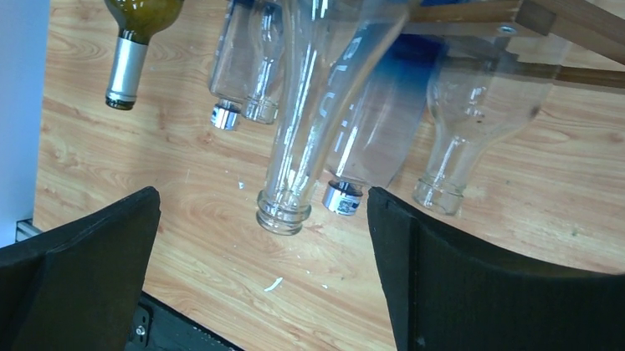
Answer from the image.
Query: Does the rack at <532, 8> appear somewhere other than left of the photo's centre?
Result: yes
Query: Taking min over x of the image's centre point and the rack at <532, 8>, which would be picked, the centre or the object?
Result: the centre
